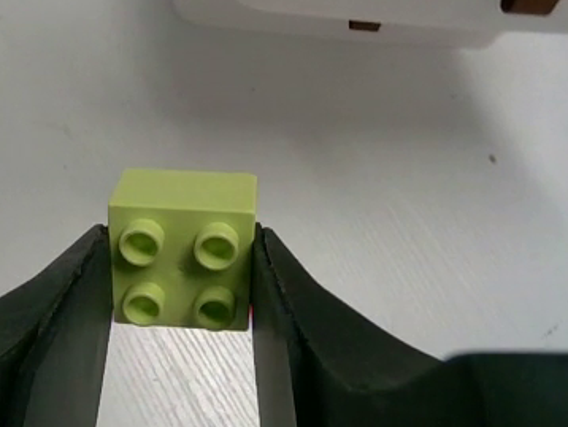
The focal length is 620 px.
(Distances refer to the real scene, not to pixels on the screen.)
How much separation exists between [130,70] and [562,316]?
13.56 inches

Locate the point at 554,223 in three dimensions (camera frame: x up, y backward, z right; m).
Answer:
(-0.006, -0.480, 0.196)

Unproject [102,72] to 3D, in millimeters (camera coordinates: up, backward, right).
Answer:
(98, -417, -126)

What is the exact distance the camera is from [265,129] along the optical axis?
0.439 meters

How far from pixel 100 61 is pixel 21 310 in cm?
36.3

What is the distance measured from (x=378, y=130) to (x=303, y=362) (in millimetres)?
402

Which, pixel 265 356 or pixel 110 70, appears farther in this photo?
pixel 110 70

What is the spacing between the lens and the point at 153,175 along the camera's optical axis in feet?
0.457

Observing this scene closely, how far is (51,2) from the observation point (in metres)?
0.424

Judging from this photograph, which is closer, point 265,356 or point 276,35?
point 265,356

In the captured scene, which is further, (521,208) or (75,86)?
(521,208)

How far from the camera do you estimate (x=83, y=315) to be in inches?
4.02

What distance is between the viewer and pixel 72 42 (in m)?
0.418

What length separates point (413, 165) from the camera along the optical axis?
462mm

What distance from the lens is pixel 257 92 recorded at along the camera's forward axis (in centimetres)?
44.7

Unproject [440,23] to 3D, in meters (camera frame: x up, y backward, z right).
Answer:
(0.093, -0.306, 0.075)

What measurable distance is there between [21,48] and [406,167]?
0.286 meters

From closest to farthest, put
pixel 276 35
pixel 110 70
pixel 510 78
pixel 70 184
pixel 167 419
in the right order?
1. pixel 167 419
2. pixel 70 184
3. pixel 110 70
4. pixel 276 35
5. pixel 510 78

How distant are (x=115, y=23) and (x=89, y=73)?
0.154 feet

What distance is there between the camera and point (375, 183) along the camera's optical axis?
44.9 cm

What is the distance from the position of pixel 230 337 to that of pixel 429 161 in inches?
7.78

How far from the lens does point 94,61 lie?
16.47 inches

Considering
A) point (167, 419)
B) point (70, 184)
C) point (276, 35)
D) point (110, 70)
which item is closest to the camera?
point (167, 419)
